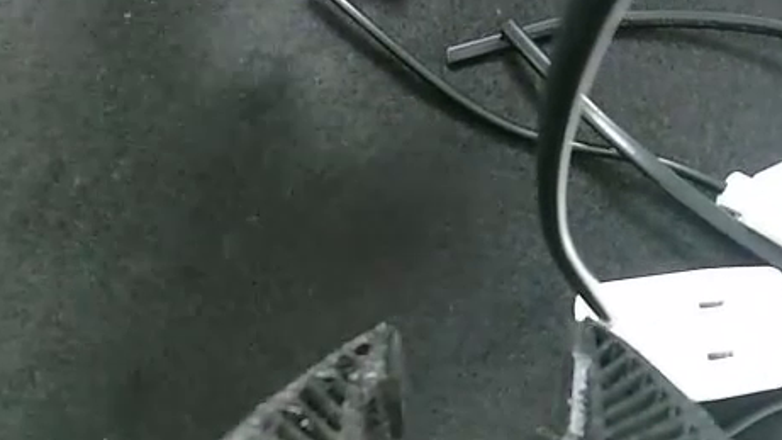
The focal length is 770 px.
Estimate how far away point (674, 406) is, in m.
0.109
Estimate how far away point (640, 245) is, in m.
0.204
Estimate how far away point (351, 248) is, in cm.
19.5
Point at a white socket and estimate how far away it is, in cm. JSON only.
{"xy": [723, 335], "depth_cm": 17.4}
